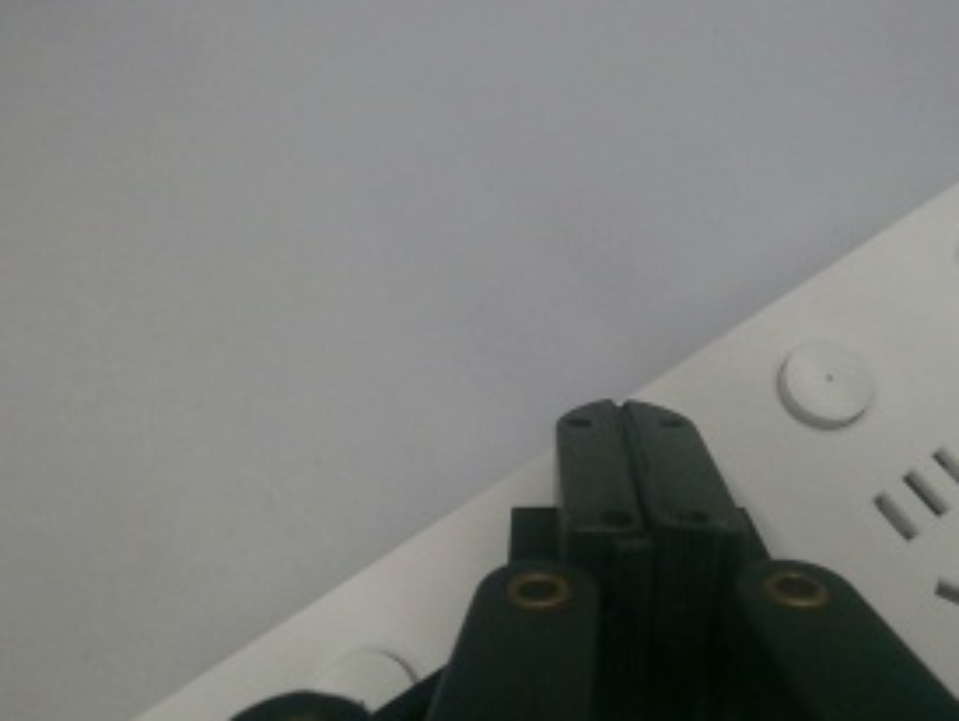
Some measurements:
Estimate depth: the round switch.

12.1cm

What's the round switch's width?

1.5cm

